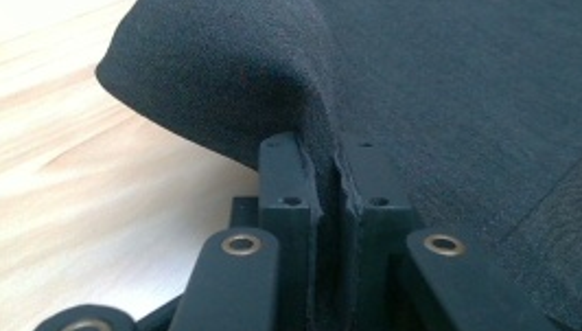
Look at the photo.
The skirt at 530,82 or the surface at 281,128, which one's closer? Return JSON. Answer: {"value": "surface at 281,128"}
The surface at 456,152 is how far from the camera in cm? Return JSON. Answer: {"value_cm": 17.9}
Say the depth of the surface at 359,73. Answer in cm. Return JSON. Answer: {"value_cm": 19.7}
closer to camera: the surface at 198,242 or the surface at 567,101? Return JSON. Answer: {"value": "surface at 198,242"}
Which one is less deep in the scene, the surface at 25,255 or the surface at 464,93? Return JSON. Answer: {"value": "surface at 25,255"}
Please compute the straight-line distance between the surface at 25,255 and the skirt at 530,82. Answer in cm. Return JSON. Answer: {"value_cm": 20.7}
